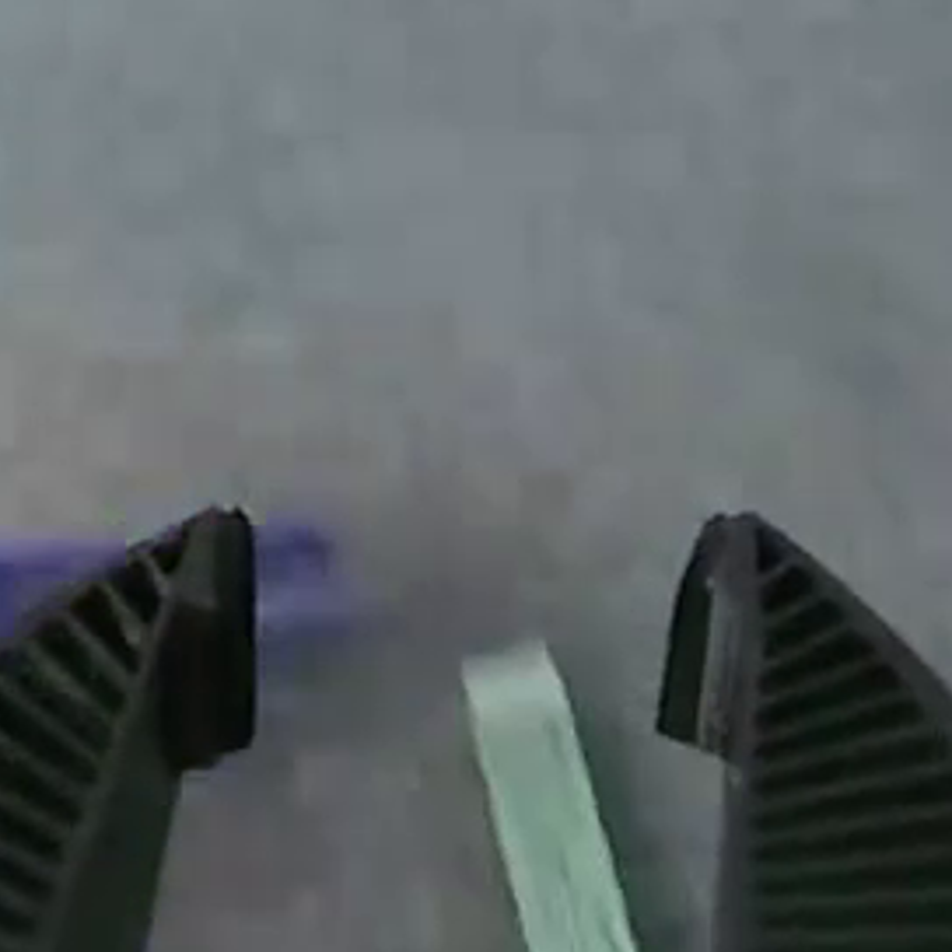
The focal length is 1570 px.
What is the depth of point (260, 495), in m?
0.322
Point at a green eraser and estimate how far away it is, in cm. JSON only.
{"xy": [544, 859], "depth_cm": 24.3}
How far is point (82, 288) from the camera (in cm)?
37.3
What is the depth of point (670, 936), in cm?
24.7
